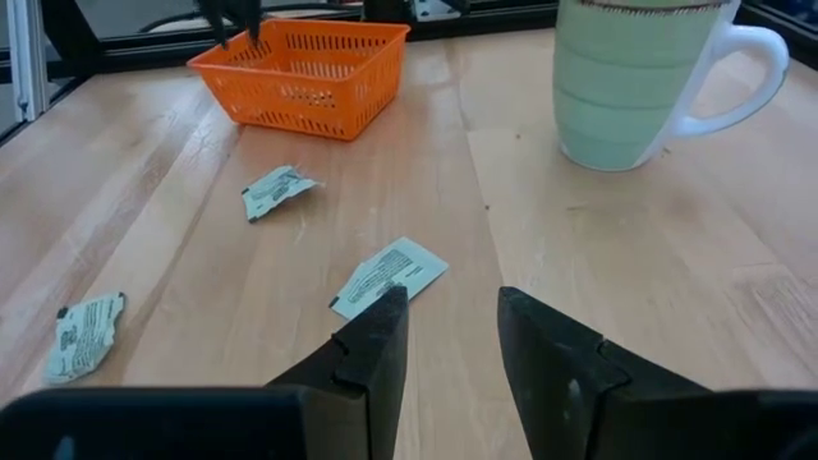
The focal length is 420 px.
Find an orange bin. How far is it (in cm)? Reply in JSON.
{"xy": [311, 82], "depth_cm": 29.4}
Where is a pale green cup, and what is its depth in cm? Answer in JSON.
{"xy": [640, 49], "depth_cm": 20.5}
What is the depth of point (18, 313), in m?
0.226
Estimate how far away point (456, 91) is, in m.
0.375
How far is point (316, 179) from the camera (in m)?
0.294
